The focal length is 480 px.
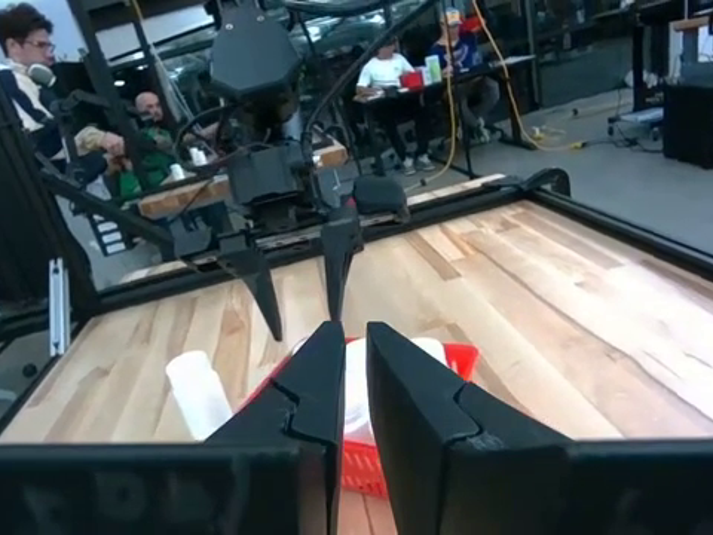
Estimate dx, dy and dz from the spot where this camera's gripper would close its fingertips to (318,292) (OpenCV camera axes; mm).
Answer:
(-54, 15, 541)

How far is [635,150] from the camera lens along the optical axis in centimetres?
404.5

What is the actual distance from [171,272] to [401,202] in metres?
0.564

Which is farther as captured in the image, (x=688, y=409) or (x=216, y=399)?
(x=216, y=399)

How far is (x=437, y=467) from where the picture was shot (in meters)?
0.066

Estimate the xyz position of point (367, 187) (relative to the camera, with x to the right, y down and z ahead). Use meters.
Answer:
(0.008, -0.062, 0.378)

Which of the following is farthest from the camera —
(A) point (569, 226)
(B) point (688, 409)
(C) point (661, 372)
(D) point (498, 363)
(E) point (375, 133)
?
(E) point (375, 133)

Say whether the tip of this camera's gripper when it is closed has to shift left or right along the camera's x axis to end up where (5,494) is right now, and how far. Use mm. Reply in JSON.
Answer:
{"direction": "left", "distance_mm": 27}

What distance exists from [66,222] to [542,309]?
0.669 metres

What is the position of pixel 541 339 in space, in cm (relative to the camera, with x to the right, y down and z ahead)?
(16.5, 6.4, 44.8)

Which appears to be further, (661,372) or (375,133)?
(375,133)

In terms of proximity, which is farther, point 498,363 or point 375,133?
point 375,133

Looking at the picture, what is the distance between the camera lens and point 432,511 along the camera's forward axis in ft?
0.224

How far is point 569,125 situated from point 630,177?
1932mm

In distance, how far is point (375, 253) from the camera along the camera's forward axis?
0.734m

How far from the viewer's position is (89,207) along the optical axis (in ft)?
2.337

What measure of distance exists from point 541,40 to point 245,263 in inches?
218.15

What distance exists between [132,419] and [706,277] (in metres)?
0.567

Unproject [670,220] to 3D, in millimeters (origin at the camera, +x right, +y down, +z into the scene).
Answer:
(1683, -253, 2719)

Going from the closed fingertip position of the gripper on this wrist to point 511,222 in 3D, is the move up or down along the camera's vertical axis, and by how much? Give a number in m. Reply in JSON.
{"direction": "up", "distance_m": 0.084}

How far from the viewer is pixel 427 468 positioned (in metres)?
0.069

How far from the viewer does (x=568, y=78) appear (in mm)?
5204

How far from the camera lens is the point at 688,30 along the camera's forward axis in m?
3.579

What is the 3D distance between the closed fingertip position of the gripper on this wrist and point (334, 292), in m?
0.261

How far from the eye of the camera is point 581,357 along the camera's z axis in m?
0.412

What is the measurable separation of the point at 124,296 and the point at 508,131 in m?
4.955

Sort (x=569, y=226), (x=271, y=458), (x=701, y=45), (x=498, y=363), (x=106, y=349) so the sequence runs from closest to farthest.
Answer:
(x=271, y=458) → (x=498, y=363) → (x=106, y=349) → (x=569, y=226) → (x=701, y=45)
